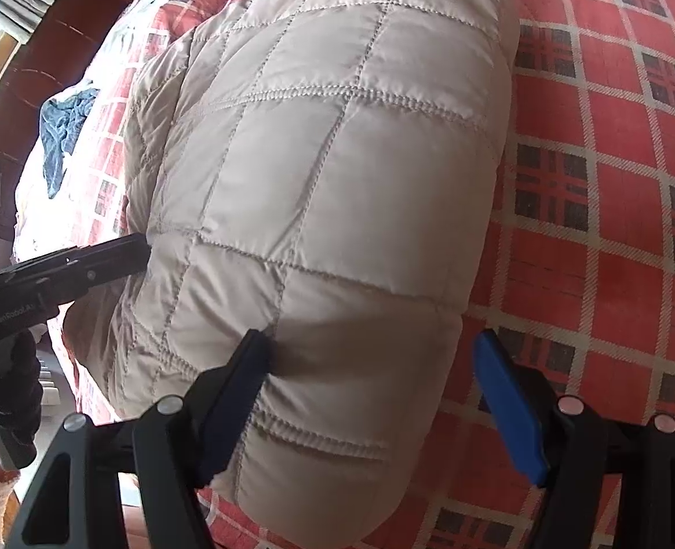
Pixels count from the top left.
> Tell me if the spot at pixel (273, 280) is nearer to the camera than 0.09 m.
no
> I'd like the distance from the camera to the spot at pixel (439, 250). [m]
0.117 m
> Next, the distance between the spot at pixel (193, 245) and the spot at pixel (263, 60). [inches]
3.8 in
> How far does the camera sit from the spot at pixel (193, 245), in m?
0.151 m
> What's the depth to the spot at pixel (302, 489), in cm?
11.5 cm
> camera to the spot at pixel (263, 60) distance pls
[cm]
15.4 cm
